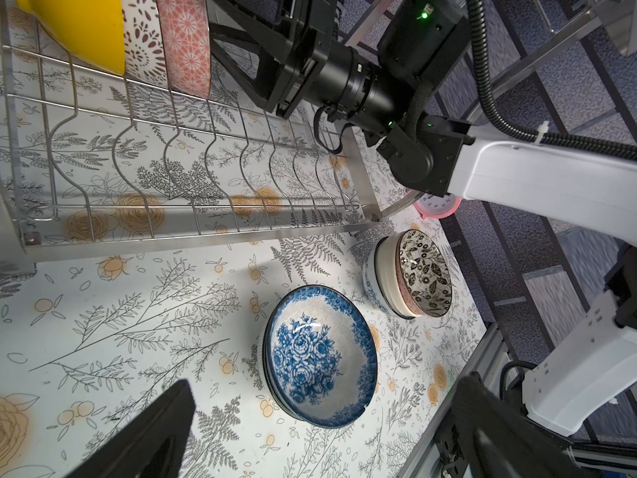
Input: depth of the yellow bowl at column 80, row 29
Reply in plain English.
Output: 197 mm from the camera.
Input: The pink bowl at column 187, row 45 and the yellow bowl at column 80, row 29: distance? Reply in plain English.
Output: Straight line: 71 mm.
Input: is the blue-and-white bowl at column 319, row 356 nearer to camera compared to the spot at pixel column 439, row 134
Output: No
